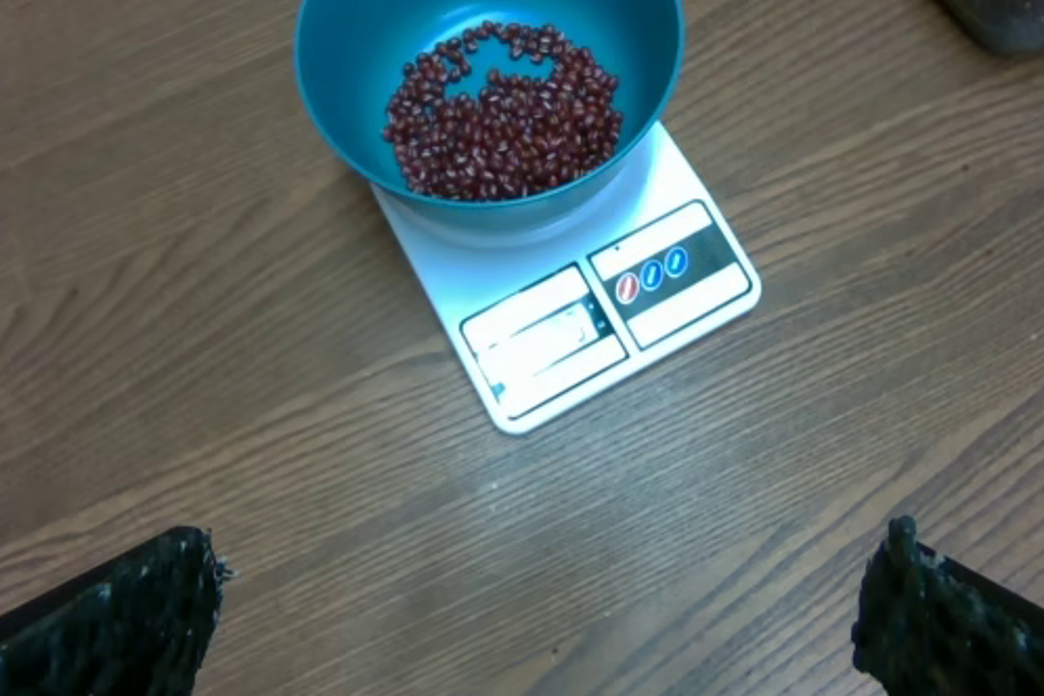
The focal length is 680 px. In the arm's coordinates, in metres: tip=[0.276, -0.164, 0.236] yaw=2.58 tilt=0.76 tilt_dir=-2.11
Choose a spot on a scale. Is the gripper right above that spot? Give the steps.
Scale: pixel (573, 296)
Where the gripper would land: (558, 550)
Offset right in the image ≈ 0.006 m
Offset up in the image ≈ 0.122 m
Image right, in the arm's axes = (cos(yaw), sin(yaw)) = (cos(2.58), sin(2.58)) = (-0.846, 0.533)
Image up, in the arm's axes = (-sin(yaw), cos(yaw)) = (-0.533, -0.846)
Move = offset right × image right + offset up × image up = 0.006 × (-0.846, 0.533) + 0.122 × (-0.533, -0.846) = (-0.070, -0.100) m
Target = tip + move = (0.276, -0.164) + (-0.070, -0.100) = (0.206, -0.264) m
Length of the move = √((-0.070)² + (-0.100)²) = 0.122 m
Lined up (within 0.02 m)? 0.122 ≥ 0.02, so no
